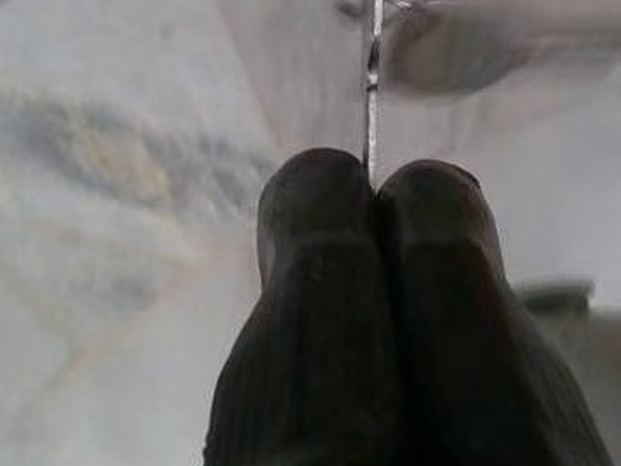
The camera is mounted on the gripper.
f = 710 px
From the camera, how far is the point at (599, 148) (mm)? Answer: Around 634 mm
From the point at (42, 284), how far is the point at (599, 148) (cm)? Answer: Around 52.3 cm
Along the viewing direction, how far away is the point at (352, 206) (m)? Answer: Around 0.084 m
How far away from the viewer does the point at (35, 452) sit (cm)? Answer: Around 64.7 cm
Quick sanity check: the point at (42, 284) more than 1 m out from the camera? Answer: No
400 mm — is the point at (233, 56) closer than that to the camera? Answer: No
